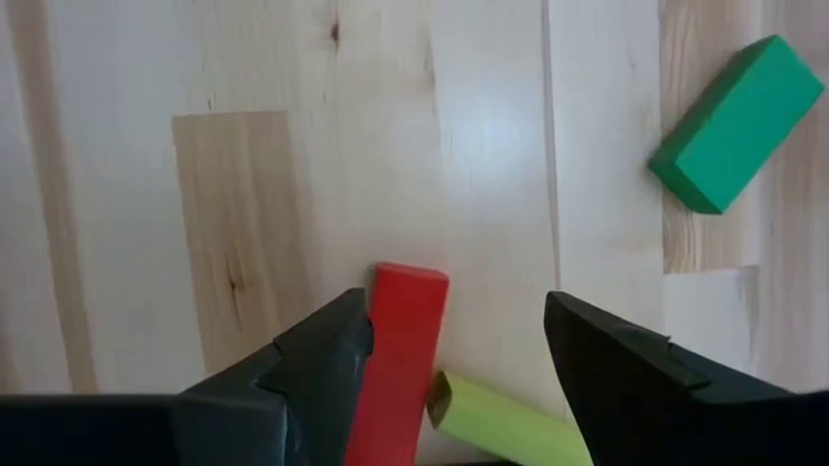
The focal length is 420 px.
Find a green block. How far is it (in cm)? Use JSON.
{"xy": [736, 123], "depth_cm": 14.9}
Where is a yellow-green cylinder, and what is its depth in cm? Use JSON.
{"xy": [499, 417], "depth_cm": 13.8}
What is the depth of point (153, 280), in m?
0.142
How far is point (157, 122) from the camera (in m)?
0.137
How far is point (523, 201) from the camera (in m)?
0.156
